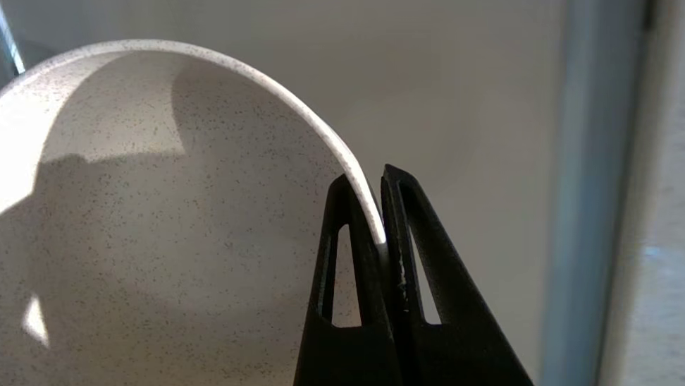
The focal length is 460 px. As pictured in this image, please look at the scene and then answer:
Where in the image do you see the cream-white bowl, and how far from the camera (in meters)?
[123, 245], 0.172 meters

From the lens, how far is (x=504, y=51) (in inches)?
7.65

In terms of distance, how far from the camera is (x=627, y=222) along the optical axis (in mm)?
195

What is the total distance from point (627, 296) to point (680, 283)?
21 mm

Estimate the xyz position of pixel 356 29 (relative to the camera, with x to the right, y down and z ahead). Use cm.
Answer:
(0.6, -7.5, 21.3)

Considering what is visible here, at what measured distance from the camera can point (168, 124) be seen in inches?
6.15

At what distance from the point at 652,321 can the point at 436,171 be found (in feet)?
0.395

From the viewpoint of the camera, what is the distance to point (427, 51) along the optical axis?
0.206 meters

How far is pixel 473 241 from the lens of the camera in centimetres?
23.8

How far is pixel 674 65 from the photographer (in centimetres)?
16.6

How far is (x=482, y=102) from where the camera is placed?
206mm

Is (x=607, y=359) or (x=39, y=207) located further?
(x=607, y=359)

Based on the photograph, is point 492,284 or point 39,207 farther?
point 492,284

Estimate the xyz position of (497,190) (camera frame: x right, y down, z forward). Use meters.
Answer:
(0.074, -0.001, 0.221)

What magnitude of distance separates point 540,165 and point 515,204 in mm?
23

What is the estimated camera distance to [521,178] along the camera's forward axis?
0.215m

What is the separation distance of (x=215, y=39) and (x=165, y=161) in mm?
106
